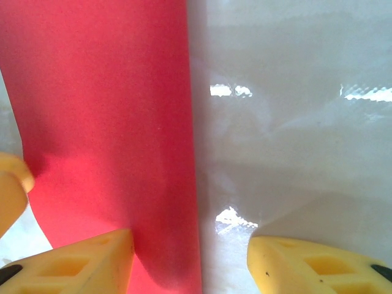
the sheet at (104, 122) camera distance = 80 millimeters
the spot at (10, 235) camera distance = 127 millimeters
the spot at (125, 36) camera distance = 66 millimeters
the spot at (130, 19) camera distance = 63 millimeters
